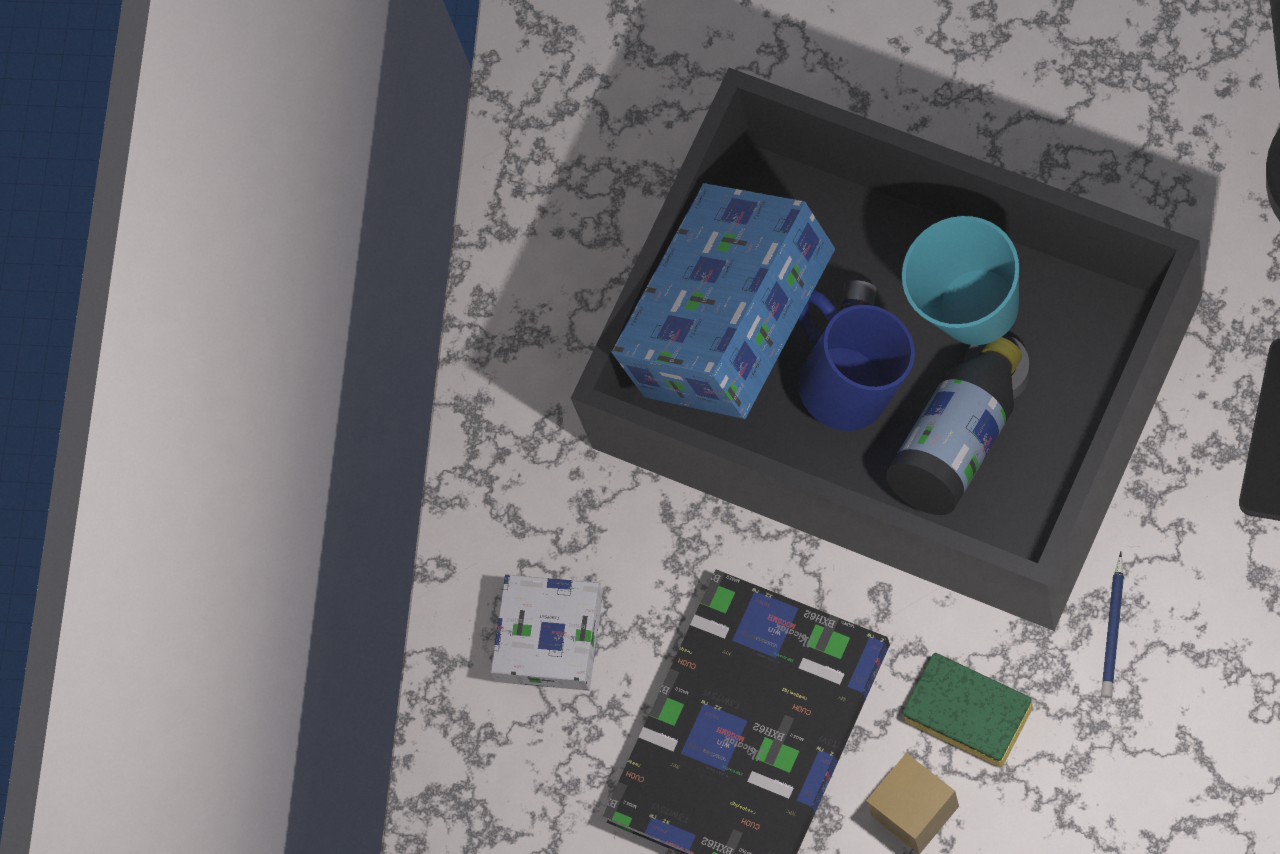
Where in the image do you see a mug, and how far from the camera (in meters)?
(853, 363), 3.465 meters

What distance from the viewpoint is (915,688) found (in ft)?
11.074

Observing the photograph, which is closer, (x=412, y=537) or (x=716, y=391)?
(x=716, y=391)

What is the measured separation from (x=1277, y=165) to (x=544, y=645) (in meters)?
0.694

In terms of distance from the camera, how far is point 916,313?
3502 millimetres

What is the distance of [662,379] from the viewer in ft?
11.085

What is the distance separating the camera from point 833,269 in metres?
3.524

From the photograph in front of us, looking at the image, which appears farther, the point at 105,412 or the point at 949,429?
the point at 949,429

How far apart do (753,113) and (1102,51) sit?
29.7 cm

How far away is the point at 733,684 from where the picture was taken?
340.0 centimetres

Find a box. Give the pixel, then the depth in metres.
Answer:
(547, 632), 3.427 metres

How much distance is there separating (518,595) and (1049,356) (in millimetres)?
462

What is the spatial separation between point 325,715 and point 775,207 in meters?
0.615

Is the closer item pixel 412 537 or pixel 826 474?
pixel 826 474

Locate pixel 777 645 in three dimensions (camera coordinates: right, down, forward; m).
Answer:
(0.107, 0.170, 3.406)

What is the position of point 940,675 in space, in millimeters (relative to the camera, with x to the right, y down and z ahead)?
(232, 192, 3376)

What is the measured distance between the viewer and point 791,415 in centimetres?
348.7

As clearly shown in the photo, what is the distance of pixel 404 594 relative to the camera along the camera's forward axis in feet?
12.980

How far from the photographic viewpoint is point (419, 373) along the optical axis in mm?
3977
